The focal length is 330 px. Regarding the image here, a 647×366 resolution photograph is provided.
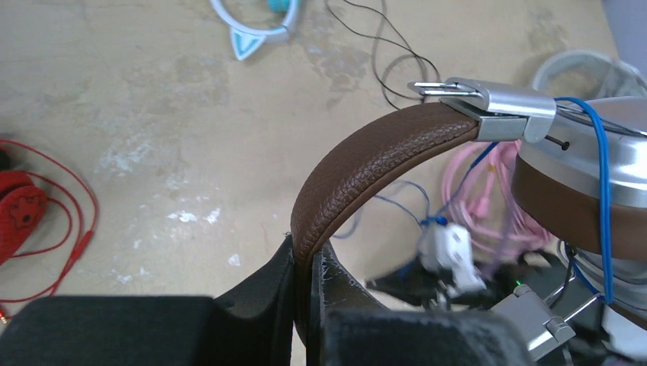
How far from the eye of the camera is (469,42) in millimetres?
563

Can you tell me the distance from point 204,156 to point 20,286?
0.931ft

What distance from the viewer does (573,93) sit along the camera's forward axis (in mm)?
579

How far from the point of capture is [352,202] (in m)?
0.106

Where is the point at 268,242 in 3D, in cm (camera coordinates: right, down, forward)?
(-8.7, 8.1, 47.8)

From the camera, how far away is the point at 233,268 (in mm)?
467

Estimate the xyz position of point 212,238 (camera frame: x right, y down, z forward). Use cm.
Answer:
(-16.5, 7.4, 46.5)

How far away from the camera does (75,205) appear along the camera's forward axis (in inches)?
17.14

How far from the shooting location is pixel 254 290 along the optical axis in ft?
0.272

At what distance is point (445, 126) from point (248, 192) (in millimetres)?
408

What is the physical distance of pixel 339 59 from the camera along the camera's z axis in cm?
52.0

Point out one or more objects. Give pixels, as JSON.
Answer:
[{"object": "blue cord", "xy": [603, 198]}]

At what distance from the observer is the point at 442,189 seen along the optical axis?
530 mm

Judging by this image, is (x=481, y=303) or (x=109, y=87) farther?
(x=109, y=87)

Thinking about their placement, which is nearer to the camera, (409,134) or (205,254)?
(409,134)

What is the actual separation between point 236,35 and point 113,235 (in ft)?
1.073

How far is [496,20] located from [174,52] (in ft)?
1.778

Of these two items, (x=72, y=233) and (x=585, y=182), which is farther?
(x=72, y=233)
